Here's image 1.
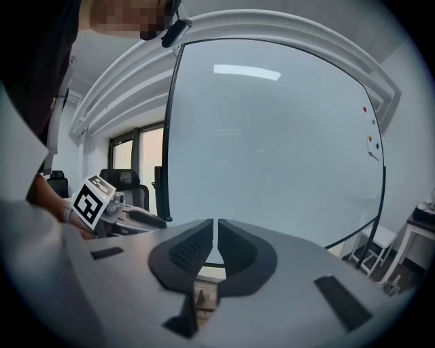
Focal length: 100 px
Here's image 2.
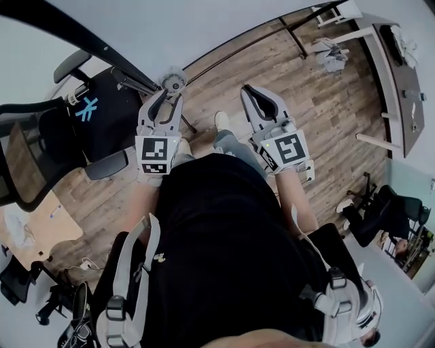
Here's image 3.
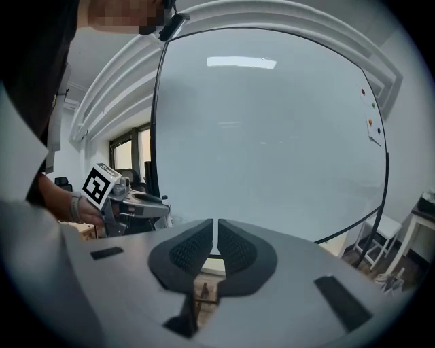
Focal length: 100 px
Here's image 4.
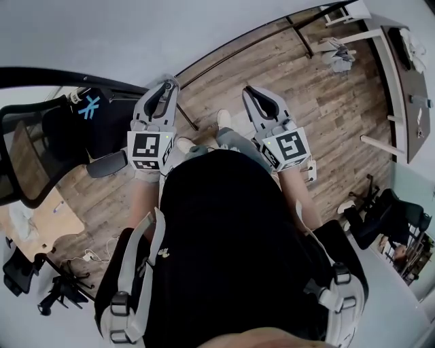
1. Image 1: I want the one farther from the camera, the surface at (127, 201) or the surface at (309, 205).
the surface at (127, 201)
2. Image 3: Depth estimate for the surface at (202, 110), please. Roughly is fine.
0.26 m
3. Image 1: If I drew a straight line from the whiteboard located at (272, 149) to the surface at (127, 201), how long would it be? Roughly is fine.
1.10 m
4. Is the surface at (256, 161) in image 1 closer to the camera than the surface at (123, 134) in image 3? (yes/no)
yes
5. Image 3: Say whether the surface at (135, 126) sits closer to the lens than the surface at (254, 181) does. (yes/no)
no
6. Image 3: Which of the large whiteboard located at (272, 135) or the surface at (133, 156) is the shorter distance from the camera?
the large whiteboard located at (272, 135)
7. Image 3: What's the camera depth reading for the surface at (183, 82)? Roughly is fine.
0.26 m
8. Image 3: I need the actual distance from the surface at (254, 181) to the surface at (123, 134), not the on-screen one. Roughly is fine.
2.10 m
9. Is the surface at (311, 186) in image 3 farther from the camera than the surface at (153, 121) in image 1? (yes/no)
no
